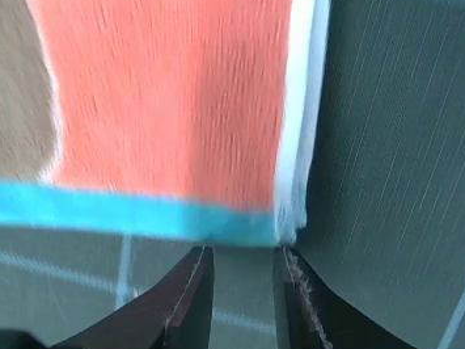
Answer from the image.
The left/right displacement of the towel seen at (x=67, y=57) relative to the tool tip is 0.046 meters to the left.
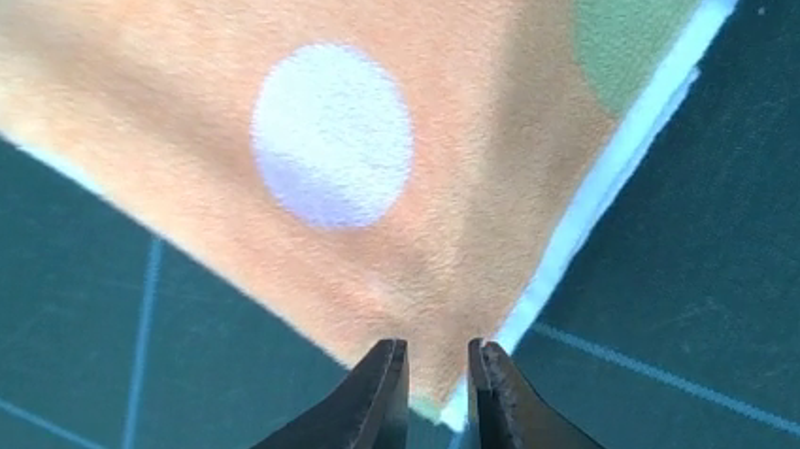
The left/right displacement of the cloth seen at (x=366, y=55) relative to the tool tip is 0.017 meters to the left.
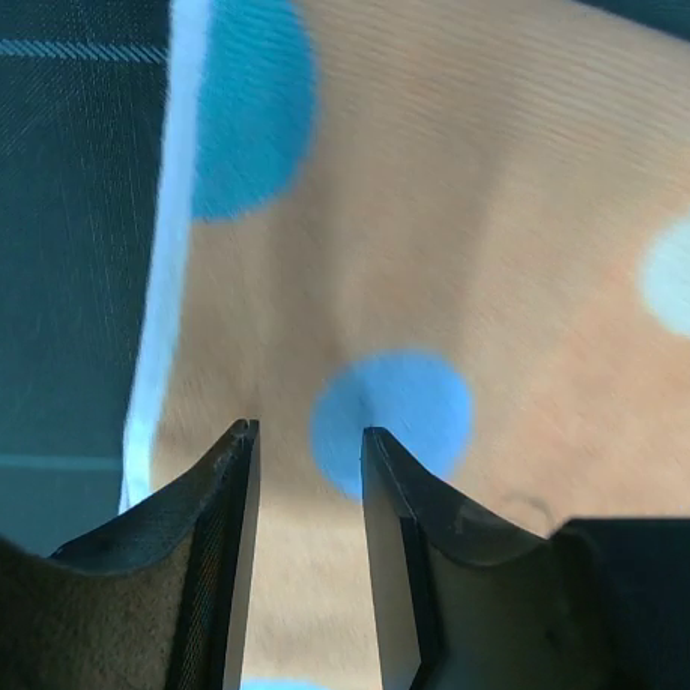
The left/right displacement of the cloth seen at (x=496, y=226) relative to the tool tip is 0.043 meters to the right.
